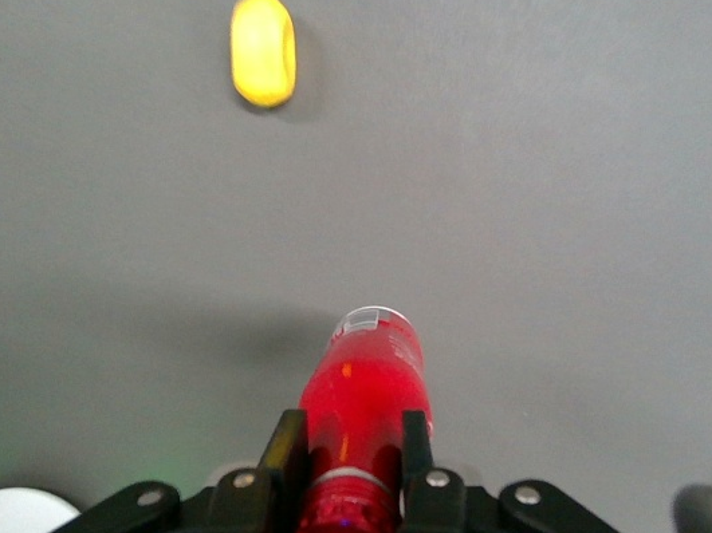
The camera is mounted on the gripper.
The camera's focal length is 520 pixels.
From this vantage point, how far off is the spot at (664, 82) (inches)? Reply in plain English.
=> The spot at (664, 82) appears at a camera distance of 16.6 inches.
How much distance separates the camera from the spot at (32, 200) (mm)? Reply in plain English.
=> The spot at (32, 200) appears at a camera distance of 462 millimetres.
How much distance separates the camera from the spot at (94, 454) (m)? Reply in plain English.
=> The spot at (94, 454) sits 0.512 metres from the camera.
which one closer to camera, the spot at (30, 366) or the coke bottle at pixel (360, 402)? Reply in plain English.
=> Of the coke bottle at pixel (360, 402) and the spot at (30, 366), the one nearer the lens is the coke bottle at pixel (360, 402).
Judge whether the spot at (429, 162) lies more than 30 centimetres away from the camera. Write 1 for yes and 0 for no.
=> 1
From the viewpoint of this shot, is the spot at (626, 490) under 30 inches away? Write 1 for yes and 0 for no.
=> 1
